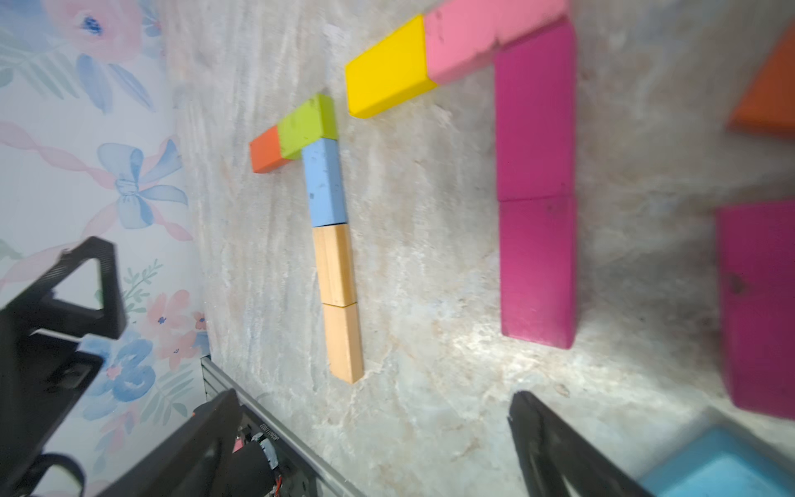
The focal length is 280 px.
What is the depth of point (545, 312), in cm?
12.2
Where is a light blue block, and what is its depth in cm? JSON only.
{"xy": [321, 154], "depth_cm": 21.3}
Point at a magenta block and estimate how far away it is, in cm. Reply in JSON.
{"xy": [536, 64], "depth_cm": 11.3}
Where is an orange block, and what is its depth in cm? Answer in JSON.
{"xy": [266, 150], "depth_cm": 26.6}
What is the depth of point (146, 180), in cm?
52.1
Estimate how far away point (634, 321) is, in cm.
11.4
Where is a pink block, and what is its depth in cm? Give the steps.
Pixel: (536, 223)
Edges: (538, 199), (538, 342)
Apparent span = 342 − 199 = 143 px
True span ≈ 6.0 cm
Distance from the camera = focal length × true span / apparent span = 280 × 6.0 / 143 = 11.7 cm
